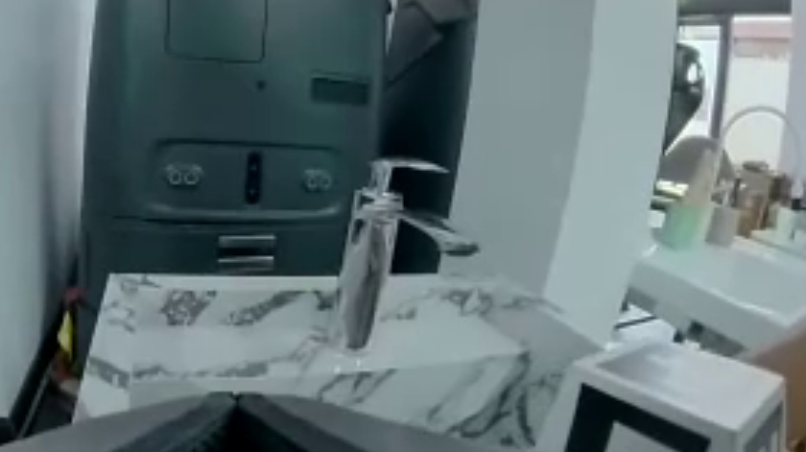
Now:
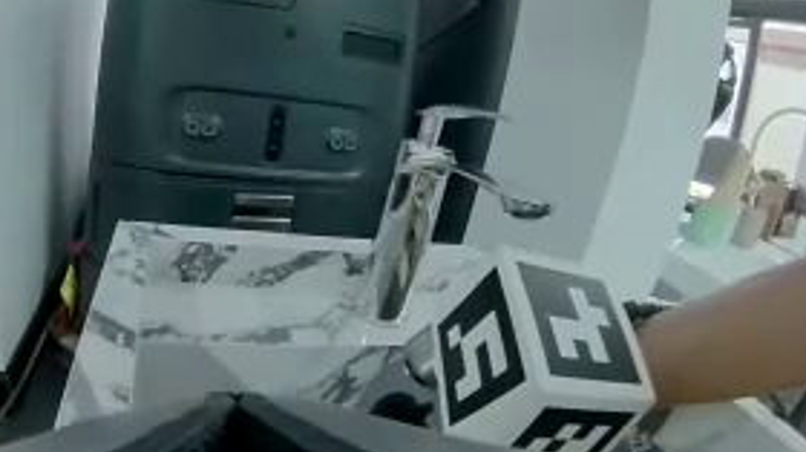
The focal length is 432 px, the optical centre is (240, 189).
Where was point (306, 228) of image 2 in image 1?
[282, 268]
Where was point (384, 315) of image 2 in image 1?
[353, 344]
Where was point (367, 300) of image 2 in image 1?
[337, 332]
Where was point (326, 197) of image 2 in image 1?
[305, 233]
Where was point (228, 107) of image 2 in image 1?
[208, 157]
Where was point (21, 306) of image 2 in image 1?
[21, 354]
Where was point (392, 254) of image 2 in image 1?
[354, 290]
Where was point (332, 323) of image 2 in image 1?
[305, 355]
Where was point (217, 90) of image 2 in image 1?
[196, 142]
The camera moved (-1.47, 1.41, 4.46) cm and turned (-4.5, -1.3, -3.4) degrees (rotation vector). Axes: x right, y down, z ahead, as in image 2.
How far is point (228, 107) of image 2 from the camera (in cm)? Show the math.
In image 1: (208, 157)
Lens distortion: small
Corrected for the turn = (208, 157) rotated by (4.5, 1.3, 3.4) degrees = (221, 121)
Shift in y = 121 − 107 = 14 px
Pixels from centre = 121 − 189 = -68 px
Depth = (focal length × move down − pixels from centre × move ahead) ÷ shift = (432 × 1.41 − (-68) × 4.46) ÷ 14 = (609.12 − (-303.28)) ÷ 14 = 912.4 ÷ 14 = 65.2 cm
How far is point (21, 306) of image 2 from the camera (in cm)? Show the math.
In image 1: (21, 354)
Lens distortion: too large to triangulate
Depth ≈ 74.1 cm
